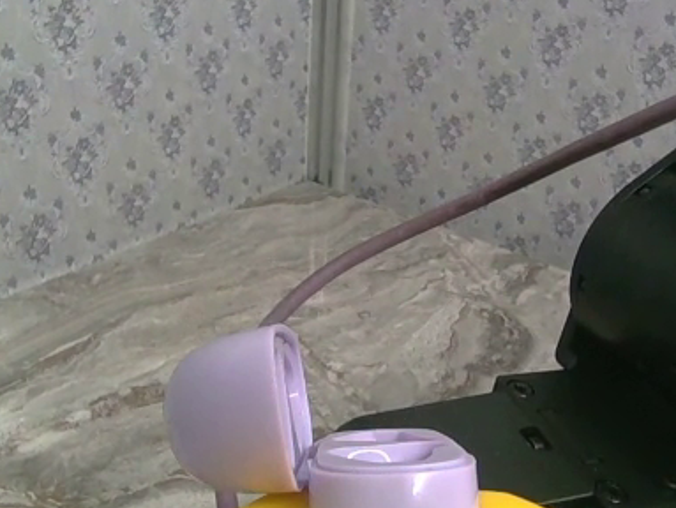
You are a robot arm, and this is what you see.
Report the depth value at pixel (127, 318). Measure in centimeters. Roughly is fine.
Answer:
63
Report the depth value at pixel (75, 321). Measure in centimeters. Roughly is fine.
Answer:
62
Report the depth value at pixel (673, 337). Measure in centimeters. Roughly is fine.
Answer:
14
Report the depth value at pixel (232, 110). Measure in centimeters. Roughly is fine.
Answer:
85
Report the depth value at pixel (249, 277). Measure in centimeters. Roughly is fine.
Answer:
71
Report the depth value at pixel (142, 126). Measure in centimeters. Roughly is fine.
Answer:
75
